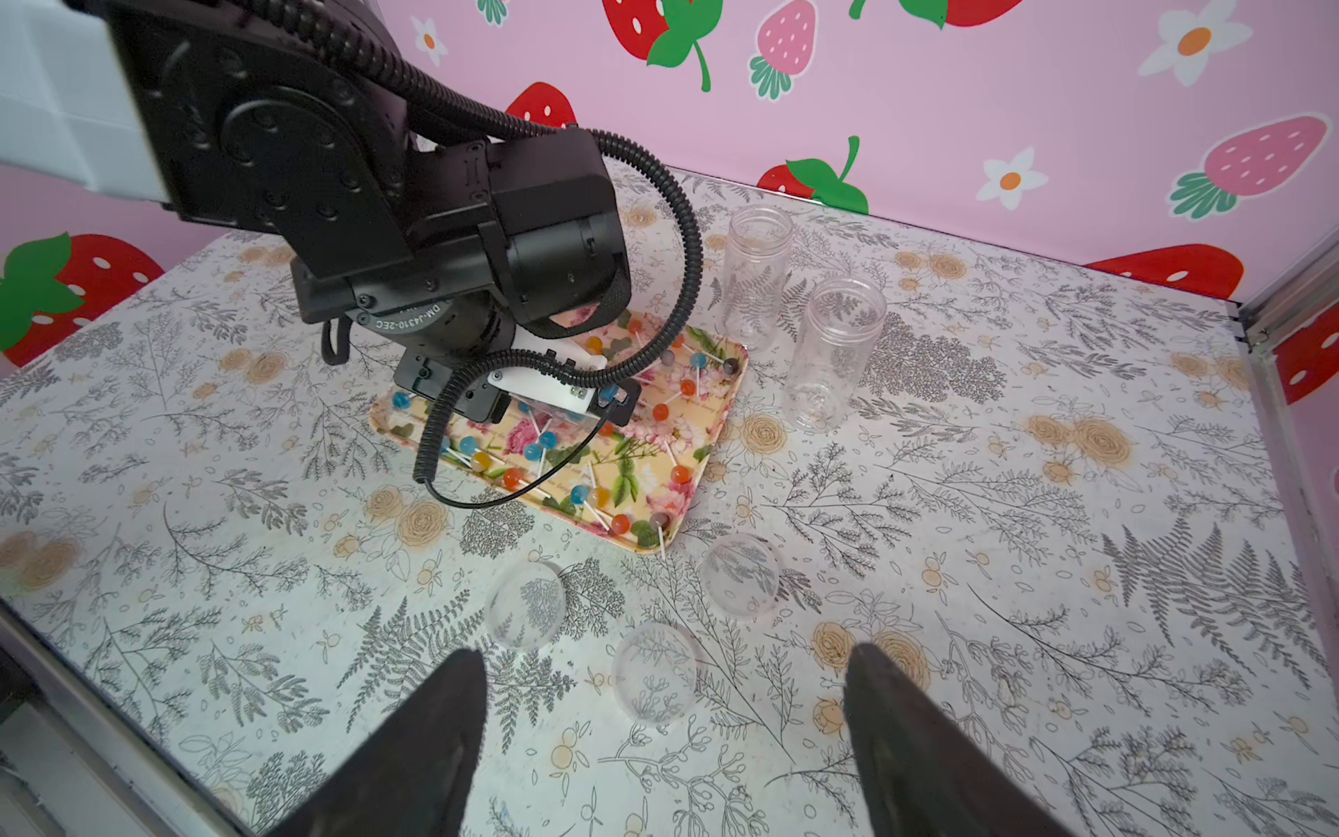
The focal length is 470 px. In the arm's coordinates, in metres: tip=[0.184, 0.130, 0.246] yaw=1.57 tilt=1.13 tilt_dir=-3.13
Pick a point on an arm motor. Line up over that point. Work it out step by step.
Arm motor: at (413, 318)
Where the gripper would land: (671, 762)
Gap right in the picture ~ -0.114 m
Gap up in the picture ~ 0.139 m
Picture right, in the arm's axes = (cos(yaw), sin(yaw)) = (cos(1.57), sin(1.57)) = (0.001, 1.000)
Picture up, in the arm's axes = (-sin(yaw), cos(yaw)) = (-1.000, 0.001)
Move = gap right * picture right + gap up * picture up = -0.114 * (0.001, 1.000) + 0.139 * (-1.000, 0.001) = (-0.139, -0.114) m
Target = tip + move = (0.184, 0.130) + (-0.139, -0.114) = (0.045, 0.016) m
Length of the move = sqrt((-0.139)**2 + (-0.114)**2) = 0.180 m
Already lined up (within 0.02 m)? 0.180 >= 0.02, so no
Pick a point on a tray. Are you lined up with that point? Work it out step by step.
Tray: at (705, 453)
Where the gripper would land: (671, 762)
Gap right in the picture ~ 0.028 m
Gap up in the picture ~ 0.201 m
Picture right, in the arm's axes = (cos(yaw), sin(yaw)) = (cos(1.57), sin(1.57)) = (0.001, 1.000)
Picture up, in the arm's axes = (-sin(yaw), cos(yaw)) = (-1.000, 0.001)
Move = gap right * picture right + gap up * picture up = 0.028 * (0.001, 1.000) + 0.201 * (-1.000, 0.001) = (-0.201, 0.028) m
Target = tip + move = (0.184, 0.130) + (-0.201, 0.028) = (-0.017, 0.158) m
Length of the move = sqrt((-0.201)**2 + 0.028**2) = 0.203 m
Lined up (within 0.02 m)? 0.203 >= 0.02, so no
